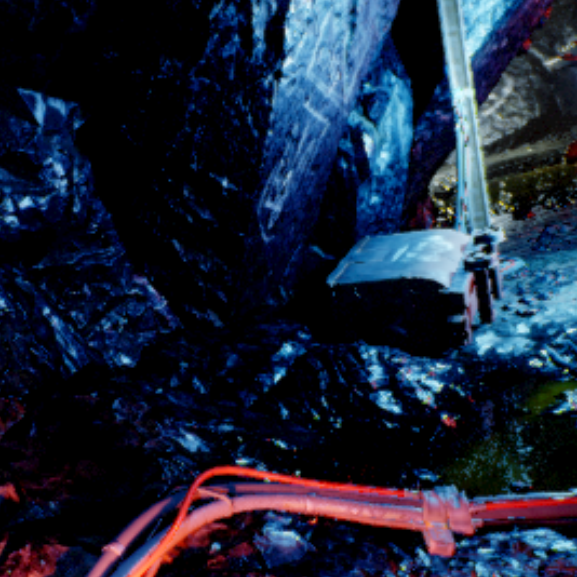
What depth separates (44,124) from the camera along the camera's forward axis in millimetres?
4160

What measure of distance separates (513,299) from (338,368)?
7.74ft

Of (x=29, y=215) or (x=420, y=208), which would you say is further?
(x=420, y=208)

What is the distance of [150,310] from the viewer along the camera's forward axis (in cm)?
536

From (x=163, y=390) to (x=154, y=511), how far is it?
146cm

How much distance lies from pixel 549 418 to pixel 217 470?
232cm

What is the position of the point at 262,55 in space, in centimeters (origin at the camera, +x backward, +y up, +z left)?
(-497, 165, 21)

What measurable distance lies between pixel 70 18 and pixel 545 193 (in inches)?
446

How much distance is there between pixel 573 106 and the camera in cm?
2242

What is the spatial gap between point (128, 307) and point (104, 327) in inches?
11.0

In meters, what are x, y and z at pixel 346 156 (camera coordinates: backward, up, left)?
(-7.00, 1.30, -0.55)

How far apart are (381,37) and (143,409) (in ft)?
15.5

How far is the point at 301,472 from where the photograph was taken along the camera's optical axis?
4051mm

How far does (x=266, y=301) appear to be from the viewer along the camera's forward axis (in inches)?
263

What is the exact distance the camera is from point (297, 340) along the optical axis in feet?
18.9

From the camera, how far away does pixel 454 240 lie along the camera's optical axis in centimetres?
673

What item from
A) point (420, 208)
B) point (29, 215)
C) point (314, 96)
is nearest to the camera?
point (29, 215)

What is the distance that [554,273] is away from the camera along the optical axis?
7122mm

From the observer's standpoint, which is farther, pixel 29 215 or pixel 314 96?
pixel 314 96

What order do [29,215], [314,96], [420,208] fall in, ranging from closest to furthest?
[29,215] < [314,96] < [420,208]

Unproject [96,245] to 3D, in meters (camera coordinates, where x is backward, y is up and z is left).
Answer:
(-4.84, 0.30, 1.39)

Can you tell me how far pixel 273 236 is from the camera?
20.4ft
